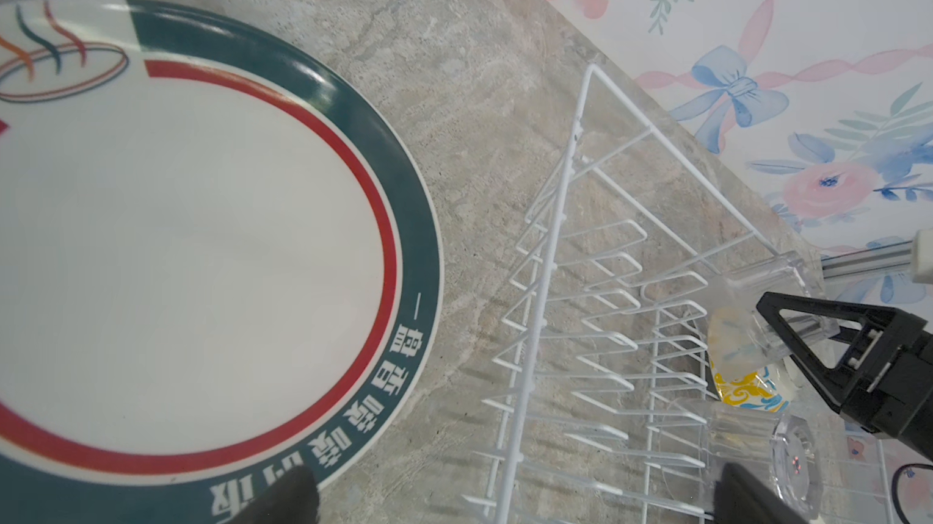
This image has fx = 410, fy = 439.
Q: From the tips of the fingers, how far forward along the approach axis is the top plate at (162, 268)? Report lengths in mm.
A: Around 97 mm to go.
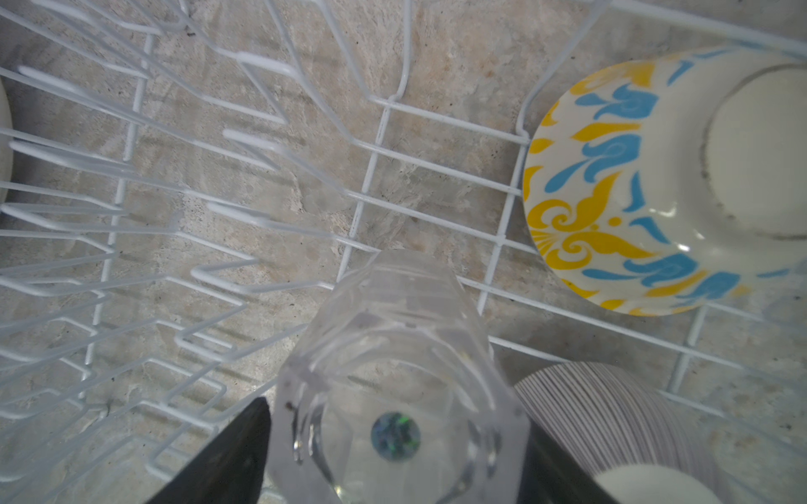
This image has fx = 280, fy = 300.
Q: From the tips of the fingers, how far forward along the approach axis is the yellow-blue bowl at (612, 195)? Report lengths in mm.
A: Around 46 mm to go.
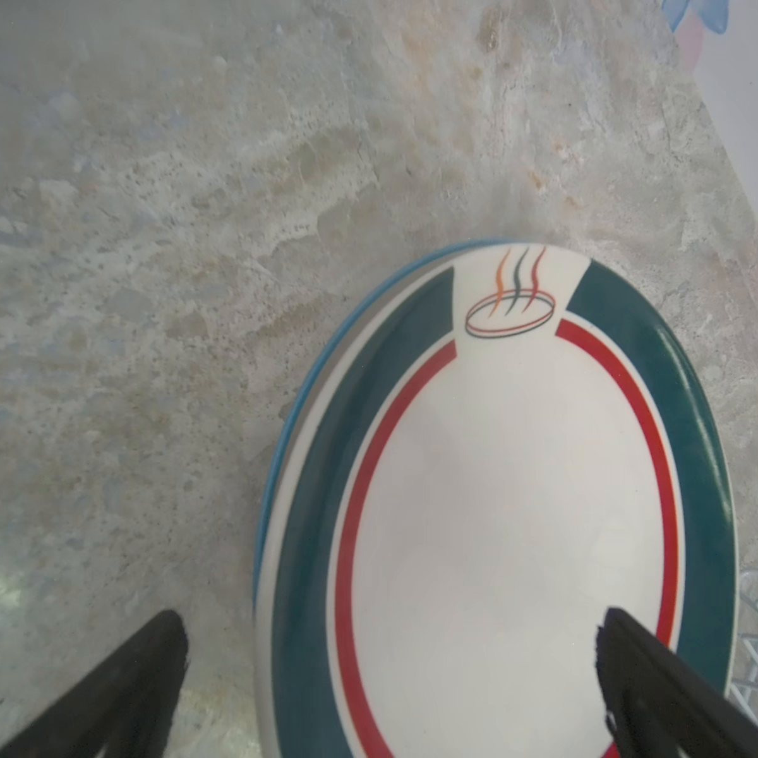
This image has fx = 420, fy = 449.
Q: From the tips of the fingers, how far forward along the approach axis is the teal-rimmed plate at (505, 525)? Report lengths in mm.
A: Around 61 mm to go.
